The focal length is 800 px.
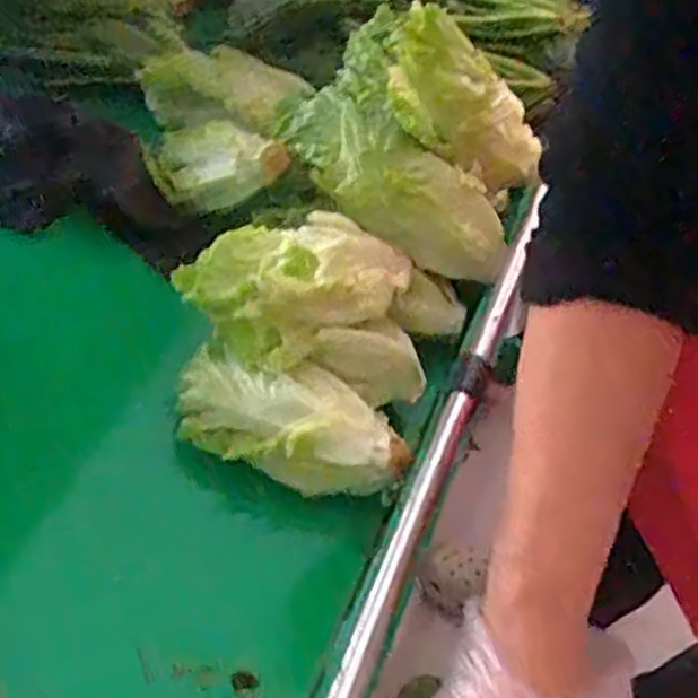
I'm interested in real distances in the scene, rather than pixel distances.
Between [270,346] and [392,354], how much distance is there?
3.56 inches

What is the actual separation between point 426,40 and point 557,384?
0.278 meters

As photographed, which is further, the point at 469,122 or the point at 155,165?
the point at 155,165

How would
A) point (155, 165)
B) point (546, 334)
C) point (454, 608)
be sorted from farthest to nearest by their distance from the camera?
point (454, 608) > point (155, 165) > point (546, 334)

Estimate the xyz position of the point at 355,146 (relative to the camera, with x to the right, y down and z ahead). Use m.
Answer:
(0.004, -0.147, 0.576)

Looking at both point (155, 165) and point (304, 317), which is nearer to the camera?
point (304, 317)

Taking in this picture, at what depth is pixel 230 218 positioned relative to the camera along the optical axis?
63.3 centimetres

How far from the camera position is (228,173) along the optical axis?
1.990 ft

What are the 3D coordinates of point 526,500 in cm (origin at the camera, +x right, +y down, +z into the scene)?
(7.9, 6.7, 37.4)

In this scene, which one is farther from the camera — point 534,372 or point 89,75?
point 89,75

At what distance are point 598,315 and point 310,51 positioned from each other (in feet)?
1.478

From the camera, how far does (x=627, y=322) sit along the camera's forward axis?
1.226 feet

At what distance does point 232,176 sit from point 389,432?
0.230m

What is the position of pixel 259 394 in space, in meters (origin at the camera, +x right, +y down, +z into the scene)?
(-0.060, 0.030, 0.531)

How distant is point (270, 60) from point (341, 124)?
181mm

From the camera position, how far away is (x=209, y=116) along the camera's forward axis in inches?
26.86

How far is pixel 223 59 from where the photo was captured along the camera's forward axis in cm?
70.1

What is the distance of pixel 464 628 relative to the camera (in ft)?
2.725

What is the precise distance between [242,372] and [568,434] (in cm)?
23.9

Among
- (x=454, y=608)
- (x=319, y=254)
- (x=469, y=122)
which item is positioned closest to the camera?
(x=319, y=254)

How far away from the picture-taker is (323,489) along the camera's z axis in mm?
534

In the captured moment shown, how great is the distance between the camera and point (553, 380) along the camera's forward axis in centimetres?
37.5

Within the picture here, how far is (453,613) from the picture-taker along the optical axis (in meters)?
0.835
